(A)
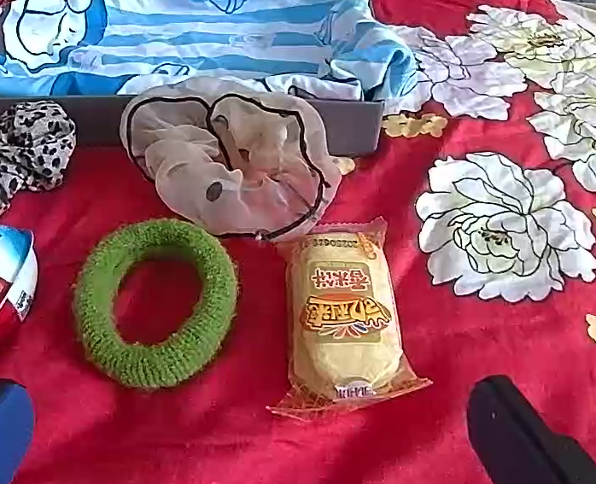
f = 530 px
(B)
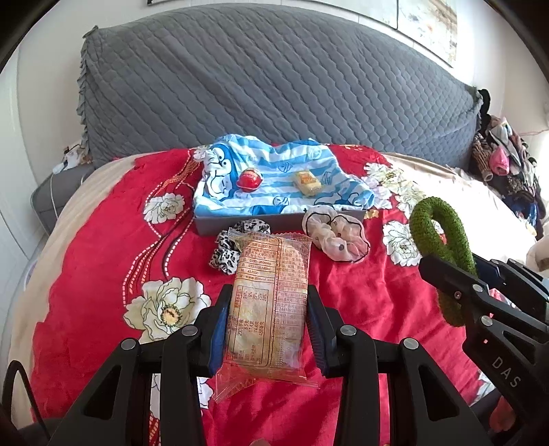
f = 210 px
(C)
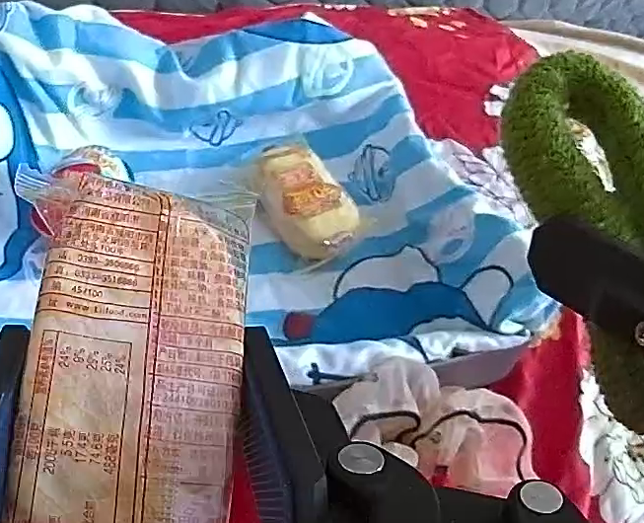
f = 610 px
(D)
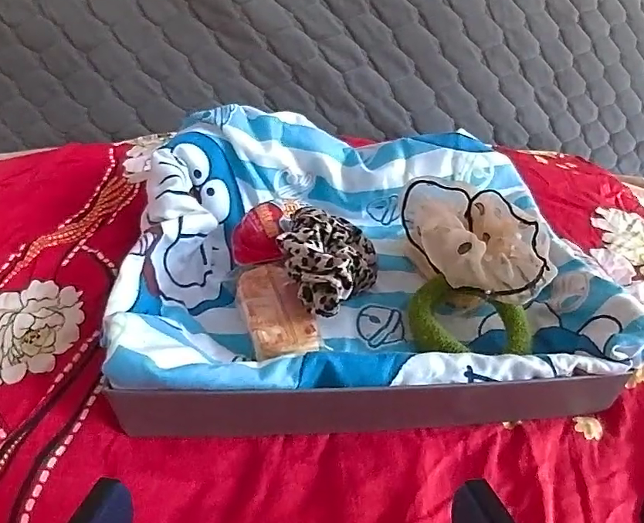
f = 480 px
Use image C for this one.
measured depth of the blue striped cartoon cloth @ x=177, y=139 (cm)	37.4
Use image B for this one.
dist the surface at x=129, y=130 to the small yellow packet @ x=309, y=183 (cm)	65.2
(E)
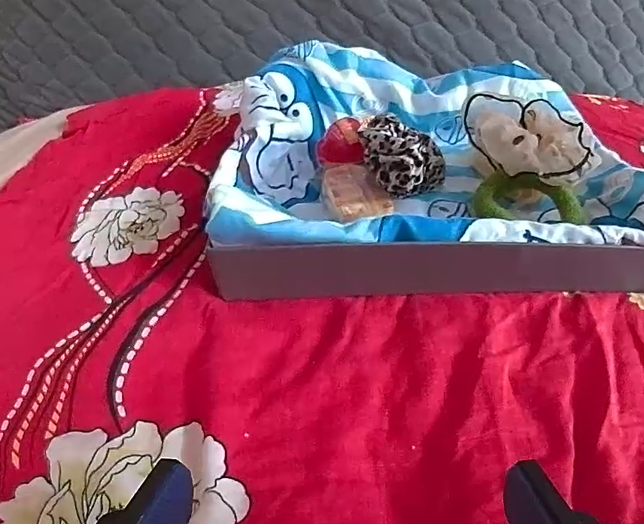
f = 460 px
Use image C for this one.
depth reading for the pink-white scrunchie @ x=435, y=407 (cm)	23.4
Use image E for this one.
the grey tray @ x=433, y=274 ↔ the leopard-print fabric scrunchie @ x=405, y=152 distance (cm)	7.6
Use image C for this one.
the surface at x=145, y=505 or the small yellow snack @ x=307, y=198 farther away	small yellow snack @ x=307, y=198
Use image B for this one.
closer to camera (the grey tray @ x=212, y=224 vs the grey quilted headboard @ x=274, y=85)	grey tray
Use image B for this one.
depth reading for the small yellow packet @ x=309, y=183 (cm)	42.2
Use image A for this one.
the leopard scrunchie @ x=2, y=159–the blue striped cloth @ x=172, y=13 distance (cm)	26.2
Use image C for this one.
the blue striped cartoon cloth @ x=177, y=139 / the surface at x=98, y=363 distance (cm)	29.8
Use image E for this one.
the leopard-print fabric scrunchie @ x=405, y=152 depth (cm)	27.1
